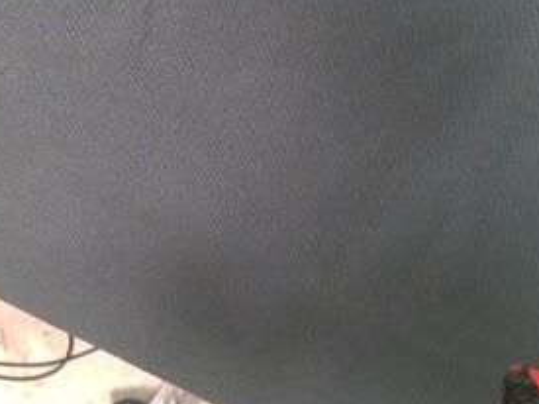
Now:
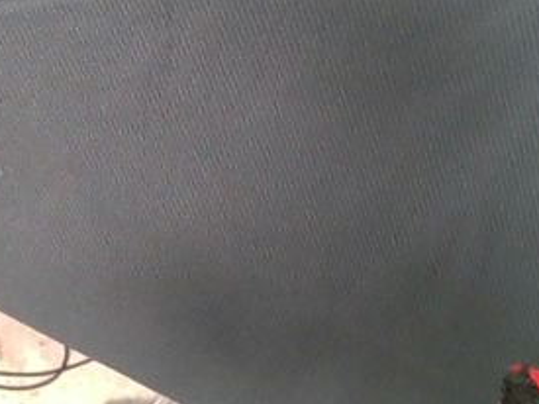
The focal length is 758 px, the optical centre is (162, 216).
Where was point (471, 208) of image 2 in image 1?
[464, 176]
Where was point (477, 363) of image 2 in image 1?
[473, 337]
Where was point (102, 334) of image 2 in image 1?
[92, 315]
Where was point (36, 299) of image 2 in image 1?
[21, 278]
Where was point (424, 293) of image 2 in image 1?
[417, 265]
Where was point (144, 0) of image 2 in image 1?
out of view
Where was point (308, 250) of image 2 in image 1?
[298, 222]
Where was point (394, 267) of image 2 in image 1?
[387, 239]
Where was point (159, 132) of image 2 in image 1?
[142, 103]
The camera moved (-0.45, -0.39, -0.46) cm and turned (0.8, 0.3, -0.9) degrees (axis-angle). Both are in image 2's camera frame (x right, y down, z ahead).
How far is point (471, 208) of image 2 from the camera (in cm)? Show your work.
Match in image 1: (464, 176)
Lens distortion: small
Corrected for the turn = (464, 176) rotated by (-0.8, -0.3, 0.9) degrees = (460, 191)
Shift in y = 191 - 208 = -17 px
Pixels from centre = 191 - 216 = -25 px
Depth = (focal length × move down - pixels from centre × move ahead) / shift = (758 × (-0.39) - (-25) × (-0.46)) / (-17) = (-295.62 - 11.5) / (-17) = -307.12 / (-17) = 18.1 cm
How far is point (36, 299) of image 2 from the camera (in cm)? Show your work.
Match in image 1: (21, 278)
Lens distortion: small
Corrected for the turn = (21, 278) rotated by (-0.8, -0.3, 0.9) degrees = (16, 286)
Shift in x = 16 - 36 = -20 px
Pixels from centre = 16 - 162 = -146 px
Depth = (focal length × move right - pixels from centre × move ahead) / shift = (758 × (-0.45) - (-146) × (-0.46)) / (-20) = (-341.1 - 67.16) / (-20) = -408.26 / (-20) = 20.4 cm
